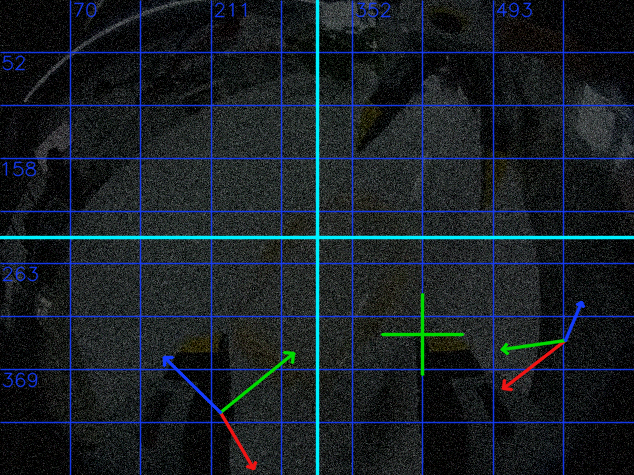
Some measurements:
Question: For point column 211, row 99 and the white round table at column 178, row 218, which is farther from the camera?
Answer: Point column 211, row 99

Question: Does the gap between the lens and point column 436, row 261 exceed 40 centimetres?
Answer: No

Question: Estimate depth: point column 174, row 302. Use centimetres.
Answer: 18.3 centimetres

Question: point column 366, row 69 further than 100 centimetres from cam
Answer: No

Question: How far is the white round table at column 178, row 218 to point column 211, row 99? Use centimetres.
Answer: 339.1 centimetres

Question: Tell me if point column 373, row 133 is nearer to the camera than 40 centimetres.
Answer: Yes

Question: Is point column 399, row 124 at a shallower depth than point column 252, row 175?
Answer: No

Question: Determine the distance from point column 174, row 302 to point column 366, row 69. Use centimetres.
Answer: 83.3 centimetres

